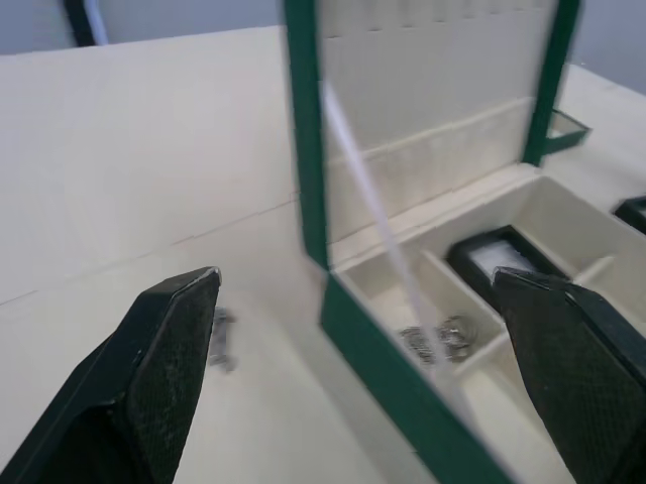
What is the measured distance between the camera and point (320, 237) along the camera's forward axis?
20.8 cm

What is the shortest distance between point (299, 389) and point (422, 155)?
0.177 meters

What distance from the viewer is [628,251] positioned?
0.279 m

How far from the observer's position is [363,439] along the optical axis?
227mm

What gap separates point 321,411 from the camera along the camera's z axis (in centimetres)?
23.7

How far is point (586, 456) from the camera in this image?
0.221 ft

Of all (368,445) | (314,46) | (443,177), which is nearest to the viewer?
(314,46)

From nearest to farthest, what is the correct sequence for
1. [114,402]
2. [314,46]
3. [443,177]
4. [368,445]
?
[114,402]
[314,46]
[368,445]
[443,177]

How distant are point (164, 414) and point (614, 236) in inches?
12.82

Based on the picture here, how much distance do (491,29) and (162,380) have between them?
289mm

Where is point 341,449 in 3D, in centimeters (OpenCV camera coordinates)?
(1.2, 11.6, 22.3)

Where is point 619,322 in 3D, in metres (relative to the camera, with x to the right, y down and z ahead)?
(0.051, 0.014, 0.067)

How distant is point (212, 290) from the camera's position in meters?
0.097

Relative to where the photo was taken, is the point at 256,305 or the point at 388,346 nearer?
the point at 388,346

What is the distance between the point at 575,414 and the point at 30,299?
31.6 centimetres

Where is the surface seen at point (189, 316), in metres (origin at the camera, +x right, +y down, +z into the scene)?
(-0.027, 0.015, 0.080)

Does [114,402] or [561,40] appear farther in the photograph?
[561,40]

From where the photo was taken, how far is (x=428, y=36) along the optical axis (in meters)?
0.232

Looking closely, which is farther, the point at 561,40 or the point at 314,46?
the point at 561,40

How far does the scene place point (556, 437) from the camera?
76mm

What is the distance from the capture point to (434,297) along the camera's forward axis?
0.936ft

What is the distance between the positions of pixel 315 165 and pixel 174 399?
0.439 feet

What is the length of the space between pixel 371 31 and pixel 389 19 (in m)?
0.013
